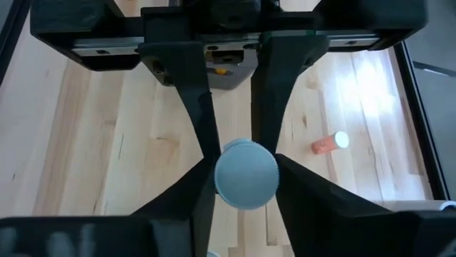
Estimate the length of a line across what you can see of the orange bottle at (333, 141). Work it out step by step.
Actual size: about 6.3 cm
Edges: (311, 148), (348, 138)
Size in pixels = sqrt((348 - 311)^2 + (148 - 138)^2) = 38 px
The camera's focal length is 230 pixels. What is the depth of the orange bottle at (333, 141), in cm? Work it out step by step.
Depth = focal length * actual size / size in pixels = 230 * 6.3 / 38 = 38.1 cm
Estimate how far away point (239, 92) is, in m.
0.393
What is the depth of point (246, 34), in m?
0.122
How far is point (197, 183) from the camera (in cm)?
7.4
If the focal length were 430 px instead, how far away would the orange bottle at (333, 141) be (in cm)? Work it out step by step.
Depth = focal length * actual size / size in pixels = 430 * 6.3 / 38 = 71.3 cm
